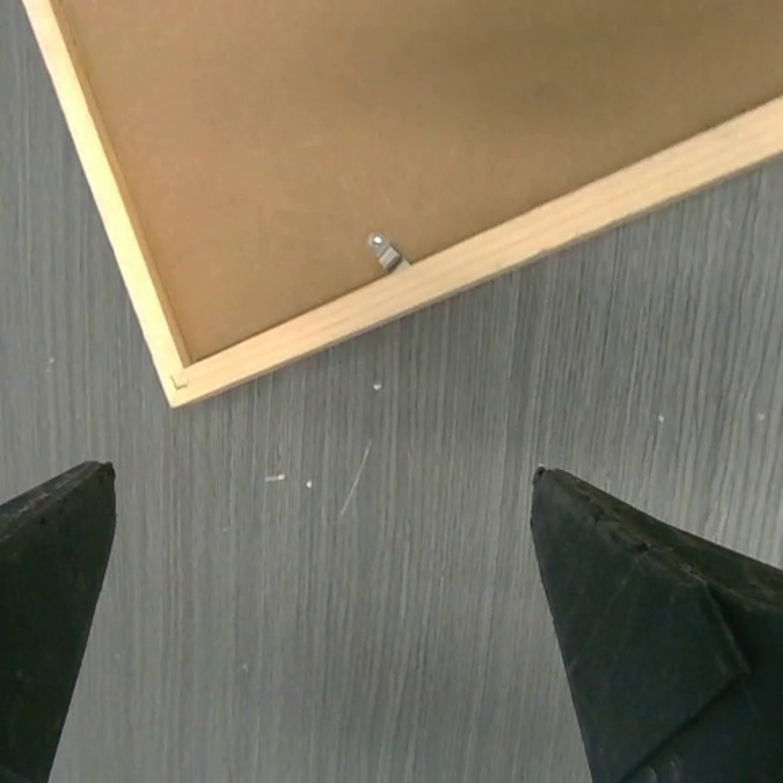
Q: How far apart sideways are the gripper tips and the small metal clip, and in what direction?
A: Estimate: 0.024 m right.
Q: How far is the small metal clip in front of your fingers, counting only the direction they point?
A: 0.136 m.
